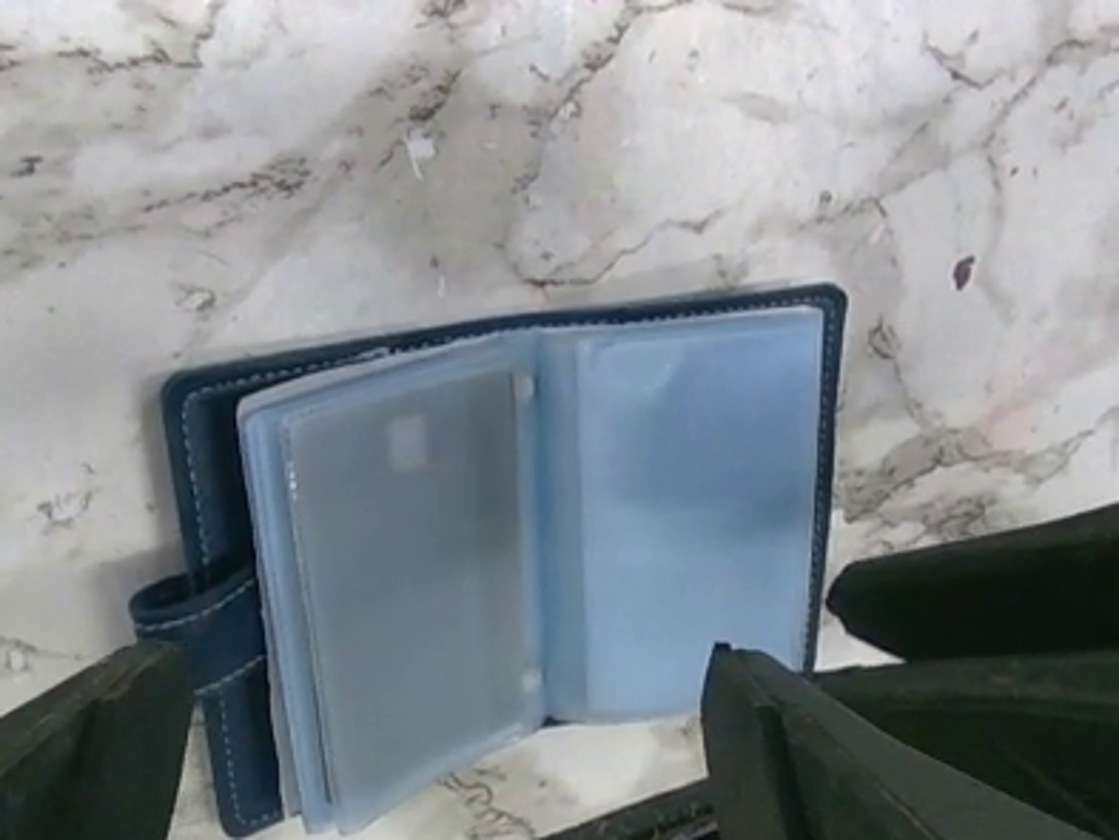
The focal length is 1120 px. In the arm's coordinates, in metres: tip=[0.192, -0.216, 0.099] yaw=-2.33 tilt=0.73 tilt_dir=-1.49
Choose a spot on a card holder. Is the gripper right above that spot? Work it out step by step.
Card holder: pixel (519, 511)
Going straight down, the gripper lands at: (261, 523)
Error right in the image ≈ 0.060 m
Error up in the image ≈ -0.011 m
Image right, in the arm's axes = (cos(yaw), sin(yaw)) = (cos(-2.33), sin(-2.33)) = (-0.688, -0.725)
Image up, in the arm's axes = (-sin(yaw), cos(yaw)) = (0.725, -0.688)
Move = error right × image right + error up × image up = 0.060 × (-0.688, -0.725) + (-0.011) × (0.725, -0.688) = (-0.049, -0.036) m
Target = tip + move = (0.192, -0.216) + (-0.049, -0.036) = (0.143, -0.252) m
Distance to move = √((-0.049)² + (-0.036)²) = 0.061 m
Lined up (within 0.02 m)? 0.061 ≥ 0.02, so no
